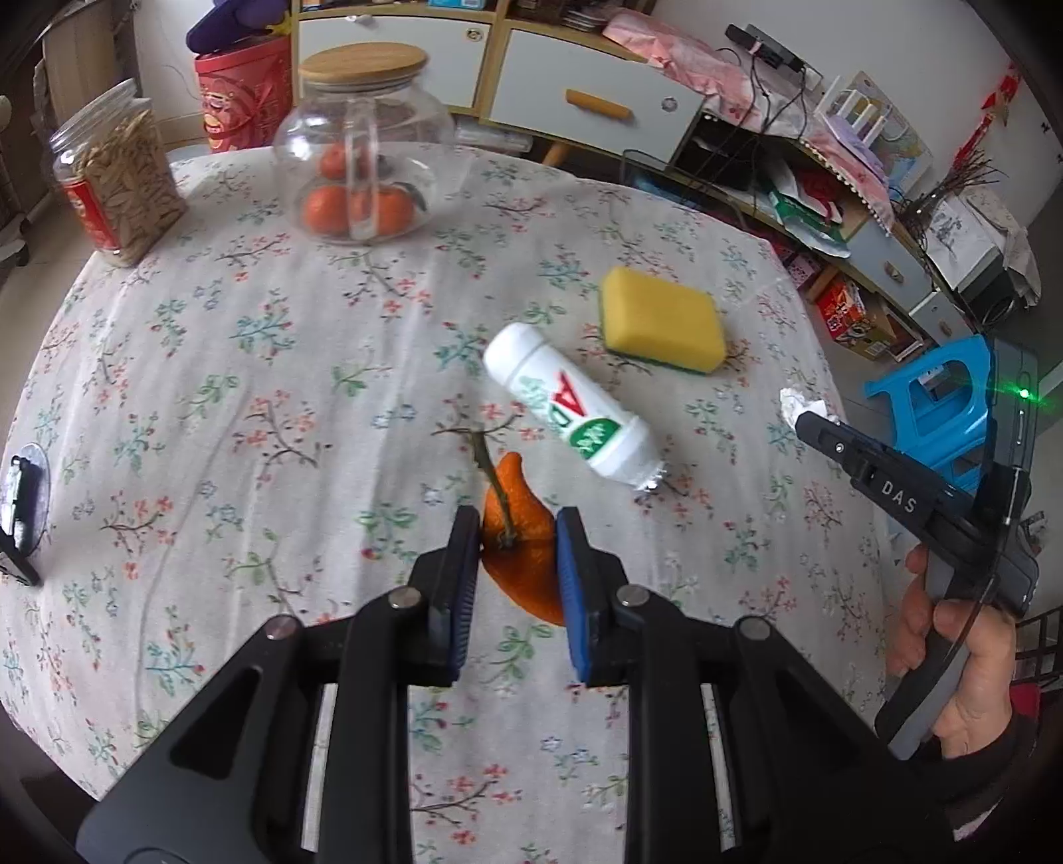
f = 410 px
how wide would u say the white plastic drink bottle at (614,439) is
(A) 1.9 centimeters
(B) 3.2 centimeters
(B) 3.2 centimeters
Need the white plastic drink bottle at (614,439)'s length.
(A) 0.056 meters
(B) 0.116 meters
(B) 0.116 meters
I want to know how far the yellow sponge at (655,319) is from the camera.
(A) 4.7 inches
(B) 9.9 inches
(B) 9.9 inches
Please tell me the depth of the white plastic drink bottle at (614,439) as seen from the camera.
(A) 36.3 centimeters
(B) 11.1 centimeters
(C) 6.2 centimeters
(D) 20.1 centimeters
(D) 20.1 centimeters
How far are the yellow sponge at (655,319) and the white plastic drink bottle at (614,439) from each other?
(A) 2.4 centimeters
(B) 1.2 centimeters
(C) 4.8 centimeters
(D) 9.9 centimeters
(D) 9.9 centimeters
